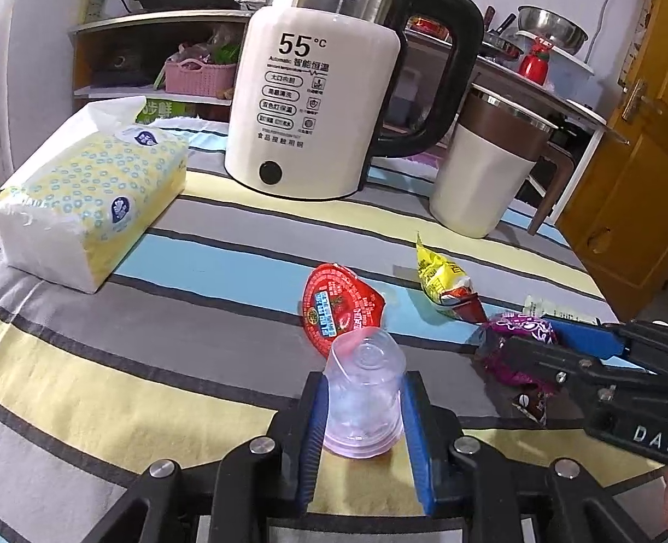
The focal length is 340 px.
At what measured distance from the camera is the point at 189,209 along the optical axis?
240 mm

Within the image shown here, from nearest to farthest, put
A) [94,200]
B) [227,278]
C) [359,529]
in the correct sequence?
[359,529] < [94,200] < [227,278]

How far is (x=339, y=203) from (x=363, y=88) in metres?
0.104

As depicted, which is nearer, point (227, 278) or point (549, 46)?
point (227, 278)

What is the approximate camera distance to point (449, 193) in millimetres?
295

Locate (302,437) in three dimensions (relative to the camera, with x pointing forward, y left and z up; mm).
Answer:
(81, 9, -43)

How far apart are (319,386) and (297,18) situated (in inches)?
9.61

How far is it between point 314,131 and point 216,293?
0.148 metres

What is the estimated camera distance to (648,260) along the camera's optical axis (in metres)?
1.014

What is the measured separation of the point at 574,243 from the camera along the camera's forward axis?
42.34 inches

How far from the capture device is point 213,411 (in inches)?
5.15

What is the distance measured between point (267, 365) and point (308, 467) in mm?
85

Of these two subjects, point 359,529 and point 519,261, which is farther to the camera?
point 519,261

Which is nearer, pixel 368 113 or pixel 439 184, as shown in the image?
pixel 368 113

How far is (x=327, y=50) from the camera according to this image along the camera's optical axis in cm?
20.8

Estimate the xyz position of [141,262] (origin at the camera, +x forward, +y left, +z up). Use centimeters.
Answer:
(18.7, 12.1, 0.7)

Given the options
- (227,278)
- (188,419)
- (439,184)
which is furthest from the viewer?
(439,184)

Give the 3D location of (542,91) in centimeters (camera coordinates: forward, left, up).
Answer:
(68.9, -54.8, 50.5)

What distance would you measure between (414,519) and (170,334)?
14.3cm

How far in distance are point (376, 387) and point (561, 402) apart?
150 mm

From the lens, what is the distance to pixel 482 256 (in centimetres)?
28.5

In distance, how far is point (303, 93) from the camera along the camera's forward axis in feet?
0.751

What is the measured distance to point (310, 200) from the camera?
291 mm
